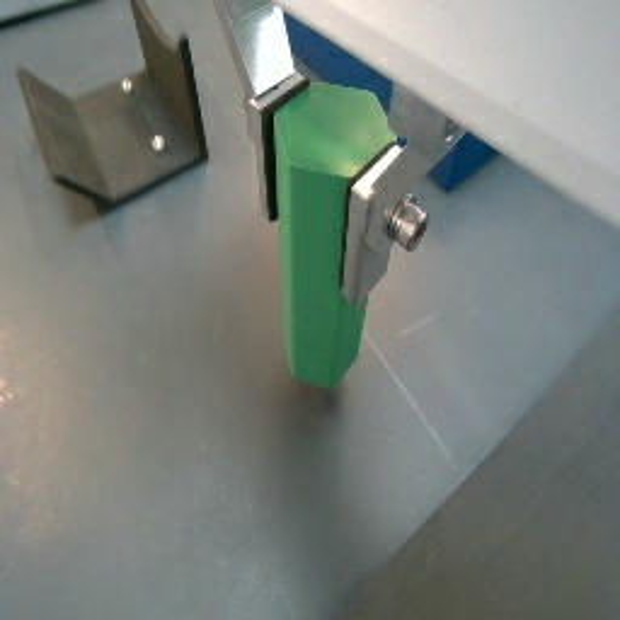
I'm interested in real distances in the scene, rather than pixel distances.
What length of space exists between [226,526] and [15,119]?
0.334 m

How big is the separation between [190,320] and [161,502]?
83 millimetres

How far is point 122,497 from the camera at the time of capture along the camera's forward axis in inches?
7.48

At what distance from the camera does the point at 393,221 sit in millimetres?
112

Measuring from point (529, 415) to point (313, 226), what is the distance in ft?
0.497

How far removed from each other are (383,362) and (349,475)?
0.184 ft

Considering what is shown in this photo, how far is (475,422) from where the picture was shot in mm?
208

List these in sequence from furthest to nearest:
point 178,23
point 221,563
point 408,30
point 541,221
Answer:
point 178,23 > point 541,221 > point 221,563 > point 408,30

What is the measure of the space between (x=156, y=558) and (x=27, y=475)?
79 millimetres

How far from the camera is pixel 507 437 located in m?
0.196

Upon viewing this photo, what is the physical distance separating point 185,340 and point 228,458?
0.211ft

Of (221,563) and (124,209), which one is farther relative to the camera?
(124,209)

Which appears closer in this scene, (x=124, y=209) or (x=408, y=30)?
(x=408, y=30)

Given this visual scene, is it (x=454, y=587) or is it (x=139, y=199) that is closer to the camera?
(x=454, y=587)

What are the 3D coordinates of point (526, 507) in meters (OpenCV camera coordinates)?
(0.094, 0.062, 0.157)

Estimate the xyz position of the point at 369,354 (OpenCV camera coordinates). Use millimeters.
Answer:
(40, 20, 227)

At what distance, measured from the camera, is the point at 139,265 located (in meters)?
0.258

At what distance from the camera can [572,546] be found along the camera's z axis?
135 mm

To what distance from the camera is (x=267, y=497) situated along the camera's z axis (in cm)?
19.0

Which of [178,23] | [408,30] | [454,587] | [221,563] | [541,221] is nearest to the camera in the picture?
[408,30]

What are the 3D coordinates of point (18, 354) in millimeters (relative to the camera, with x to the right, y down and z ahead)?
(-173, 20, 227)

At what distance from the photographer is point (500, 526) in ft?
0.512

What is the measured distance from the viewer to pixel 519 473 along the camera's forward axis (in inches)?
6.82
